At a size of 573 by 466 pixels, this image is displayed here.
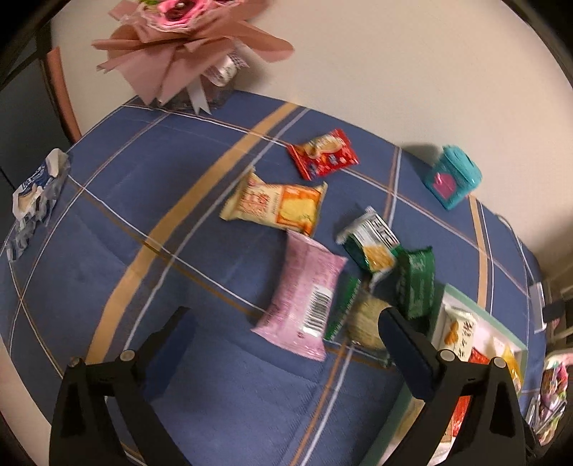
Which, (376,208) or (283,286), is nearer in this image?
(283,286)

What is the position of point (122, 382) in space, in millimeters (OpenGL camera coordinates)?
(-53, -44, -46)

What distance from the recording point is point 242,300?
0.200 m

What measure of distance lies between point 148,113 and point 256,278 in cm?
42.2

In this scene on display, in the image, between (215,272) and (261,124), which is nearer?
(215,272)

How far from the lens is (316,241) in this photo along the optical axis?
0.218 m

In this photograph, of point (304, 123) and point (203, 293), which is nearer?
point (203, 293)

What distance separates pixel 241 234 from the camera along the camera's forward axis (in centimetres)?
23.2

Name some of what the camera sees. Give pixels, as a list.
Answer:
- bouquet wrap (186, 47)

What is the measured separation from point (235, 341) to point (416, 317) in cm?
19.5

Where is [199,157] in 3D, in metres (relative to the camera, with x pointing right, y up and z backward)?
(-0.123, 0.126, -0.279)

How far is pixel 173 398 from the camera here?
0.477 ft

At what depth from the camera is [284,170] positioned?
28.5cm

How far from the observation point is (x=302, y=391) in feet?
0.547

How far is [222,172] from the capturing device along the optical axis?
271 mm

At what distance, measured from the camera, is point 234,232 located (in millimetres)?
232

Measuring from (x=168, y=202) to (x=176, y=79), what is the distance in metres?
0.189

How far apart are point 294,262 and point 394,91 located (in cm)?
36.0
